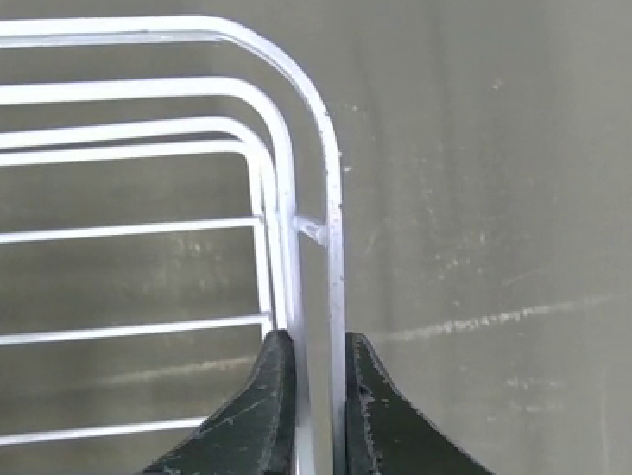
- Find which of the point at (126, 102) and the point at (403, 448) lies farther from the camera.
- the point at (126, 102)
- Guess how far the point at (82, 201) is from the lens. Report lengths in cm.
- around 21.5 centimetres
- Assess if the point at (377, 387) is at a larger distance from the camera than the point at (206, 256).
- no
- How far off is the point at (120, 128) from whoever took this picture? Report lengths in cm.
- around 21.3 centimetres
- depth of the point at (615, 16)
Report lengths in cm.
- around 21.2 centimetres
